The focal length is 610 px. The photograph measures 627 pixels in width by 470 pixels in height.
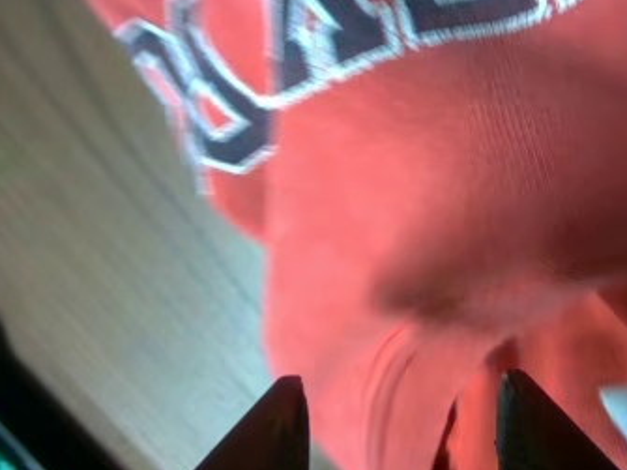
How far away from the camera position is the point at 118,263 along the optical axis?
235 millimetres

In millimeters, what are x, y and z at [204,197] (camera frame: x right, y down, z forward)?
(-35, -13, 205)

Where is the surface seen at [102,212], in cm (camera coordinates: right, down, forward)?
(-7.5, -0.9, 23.0)

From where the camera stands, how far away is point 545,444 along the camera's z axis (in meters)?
0.070

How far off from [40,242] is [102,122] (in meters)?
0.064

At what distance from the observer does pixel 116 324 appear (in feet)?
0.810

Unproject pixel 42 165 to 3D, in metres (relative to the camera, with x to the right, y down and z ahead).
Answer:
(-0.098, -0.026, 0.237)

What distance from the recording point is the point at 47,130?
229 millimetres

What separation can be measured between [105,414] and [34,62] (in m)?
0.143

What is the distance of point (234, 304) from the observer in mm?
215

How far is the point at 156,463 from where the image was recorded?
0.870 ft

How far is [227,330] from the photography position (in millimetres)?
220

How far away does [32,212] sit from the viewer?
9.74 inches

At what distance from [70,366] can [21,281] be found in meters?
0.040

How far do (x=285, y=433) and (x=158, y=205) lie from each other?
14.8 centimetres

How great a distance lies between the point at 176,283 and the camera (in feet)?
0.736
